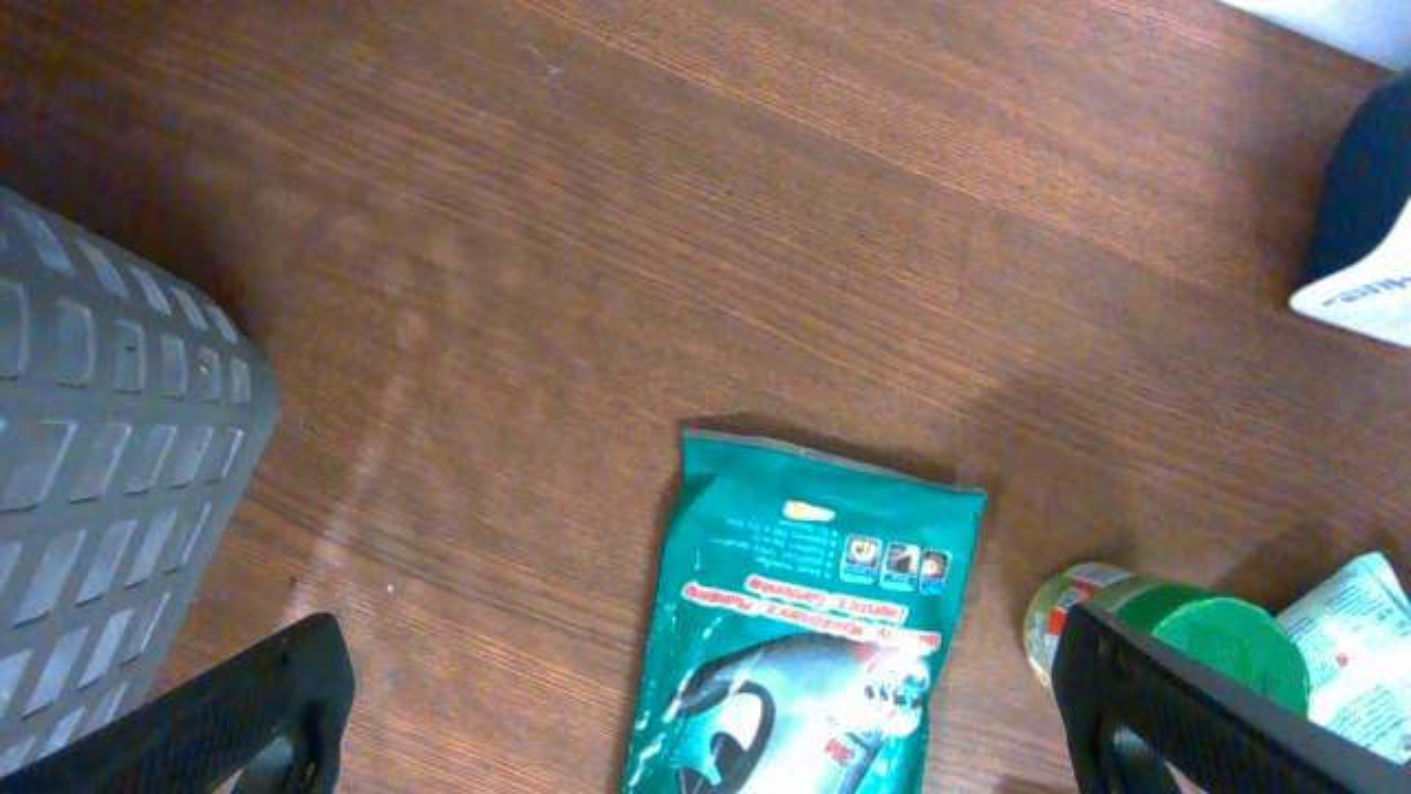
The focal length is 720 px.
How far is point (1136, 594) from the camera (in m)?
0.277
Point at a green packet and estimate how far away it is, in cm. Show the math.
Position in the image: (821, 543)
Edges: (655, 607), (941, 660)
Size in the image = √((941 - 655)² + (660 - 607)²) = 291 px
True size ≈ 12.8 cm
Distance = focal length · true size / size in the image = 720 · 12.8 / 291 = 31.7 cm
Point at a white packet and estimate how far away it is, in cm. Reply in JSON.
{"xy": [1345, 625], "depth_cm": 31.6}
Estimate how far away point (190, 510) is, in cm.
27.1
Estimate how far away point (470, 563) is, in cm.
32.8
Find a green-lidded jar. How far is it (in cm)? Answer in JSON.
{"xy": [1202, 620], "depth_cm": 25.6}
